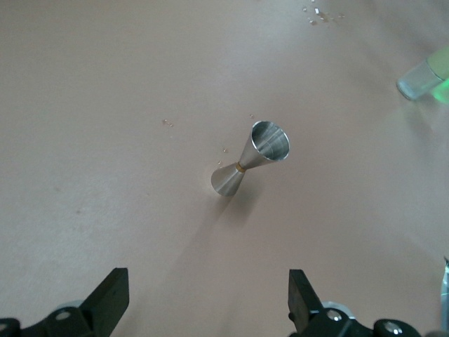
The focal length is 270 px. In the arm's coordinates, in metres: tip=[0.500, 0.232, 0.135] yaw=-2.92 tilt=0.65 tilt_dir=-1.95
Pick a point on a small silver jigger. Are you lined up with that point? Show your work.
Small silver jigger: at (267, 147)
Spot straight below the gripper: (163, 285)
Gap right in the image ≈ 0.088 m
Gap up in the image ≈ 0.139 m
Image right, in the arm's axes = (cos(yaw), sin(yaw)) = (cos(-2.92), sin(-2.92)) = (-0.976, -0.220)
Image up, in the arm's axes = (-sin(yaw), cos(yaw)) = (0.220, -0.976)
Move = gap right × image right + gap up × image up = 0.088 × (-0.976, -0.220) + 0.139 × (0.220, -0.976) = (-0.055, -0.155) m
Goal = tip + move = (0.500, 0.232) + (-0.055, -0.155) = (0.445, 0.077) m
Length of the move = √((-0.055)² + (-0.155)²) = 0.164 m
Lined up (within 0.02 m)? 0.164 ≥ 0.02, so no
